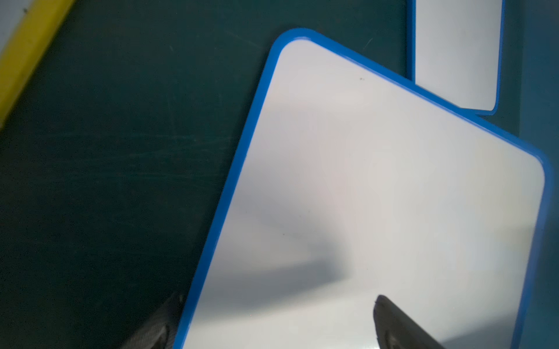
### Find the distance between pixel x=256, y=39 and the camera. Give it in cm. Digits only.
10.4

### Give the depth of pixel x=212, y=227 relative to the camera. Give it in cm. Digits only.
10.1

### What's the depth to pixel x=333, y=224 (cm)? Digits only.
12.9

### What is the depth value of pixel x=104, y=162 (cm)? Digits only.
8.1

### how far between pixel x=256, y=39 and pixel x=104, y=44
Give it in cm. Digits only.
6.7

### Is it pixel x=487, y=162 or pixel x=104, y=44 that's farther from the camera?
pixel x=487, y=162

